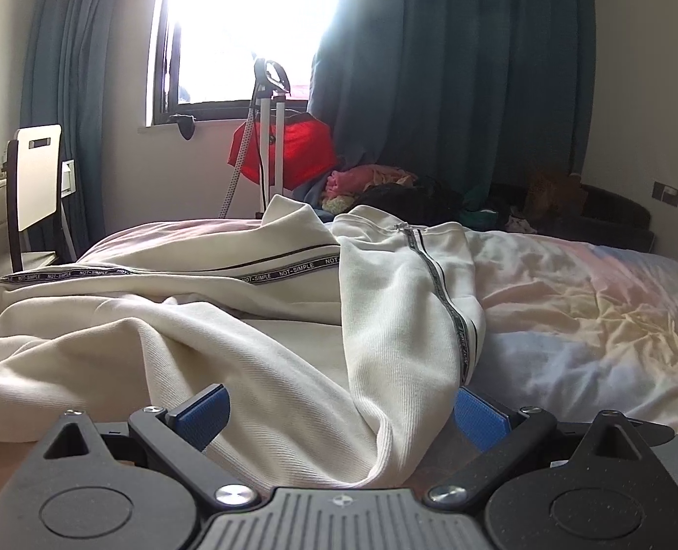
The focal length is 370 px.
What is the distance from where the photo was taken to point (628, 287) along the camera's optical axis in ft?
1.817

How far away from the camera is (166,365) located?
0.707ft

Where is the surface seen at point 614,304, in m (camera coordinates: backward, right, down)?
(-0.501, 0.479, 0.043)

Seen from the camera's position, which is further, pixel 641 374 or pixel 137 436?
pixel 641 374

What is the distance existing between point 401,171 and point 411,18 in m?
0.777

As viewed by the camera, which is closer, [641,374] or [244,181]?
[641,374]

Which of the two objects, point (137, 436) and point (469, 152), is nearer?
point (137, 436)

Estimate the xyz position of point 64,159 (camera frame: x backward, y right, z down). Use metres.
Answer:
(-1.340, -1.331, -0.591)

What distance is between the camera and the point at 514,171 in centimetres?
173.5

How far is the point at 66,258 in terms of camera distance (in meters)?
1.281

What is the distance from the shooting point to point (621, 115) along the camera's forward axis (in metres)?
1.371

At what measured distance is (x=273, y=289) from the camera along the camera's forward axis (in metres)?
0.401

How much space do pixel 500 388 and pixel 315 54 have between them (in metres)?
1.593

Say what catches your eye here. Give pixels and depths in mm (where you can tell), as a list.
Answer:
- white stand (279, 143)
- cream garment (252, 346): 238 mm
- window (242, 33)

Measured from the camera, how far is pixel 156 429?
0.264ft

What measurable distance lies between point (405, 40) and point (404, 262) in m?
1.522

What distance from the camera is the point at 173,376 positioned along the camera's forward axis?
212 mm

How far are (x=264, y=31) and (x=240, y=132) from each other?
677 millimetres
